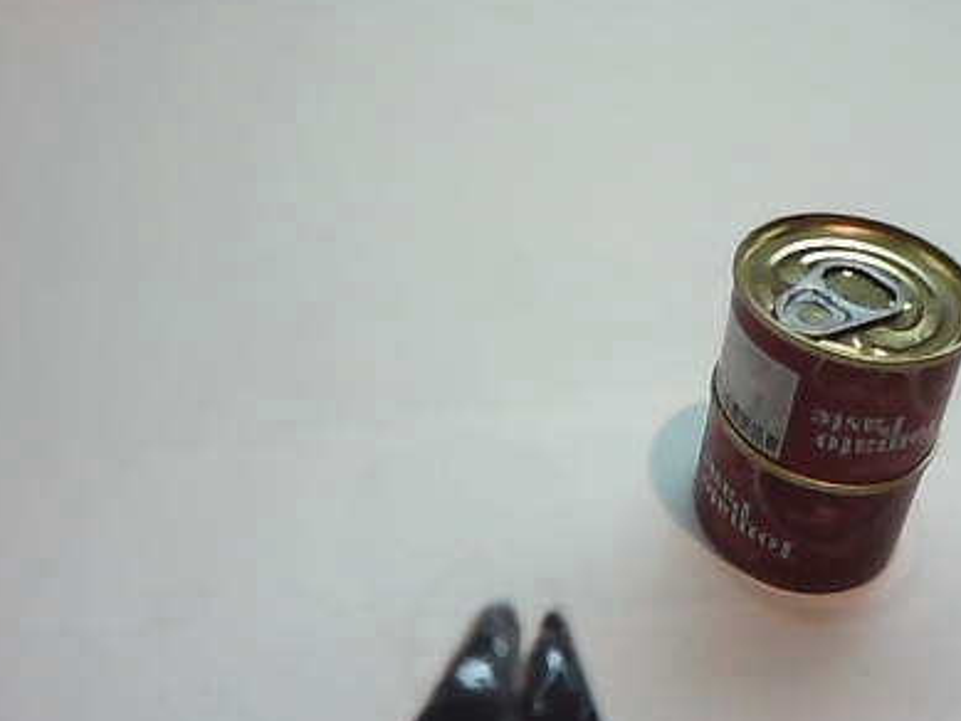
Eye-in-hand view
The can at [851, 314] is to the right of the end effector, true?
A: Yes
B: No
A: Yes
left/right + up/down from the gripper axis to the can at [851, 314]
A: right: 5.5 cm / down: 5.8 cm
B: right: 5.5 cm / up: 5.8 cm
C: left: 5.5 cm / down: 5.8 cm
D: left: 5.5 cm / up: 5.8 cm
A: right: 5.5 cm / down: 5.8 cm
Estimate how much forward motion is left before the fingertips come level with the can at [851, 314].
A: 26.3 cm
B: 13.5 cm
B: 13.5 cm
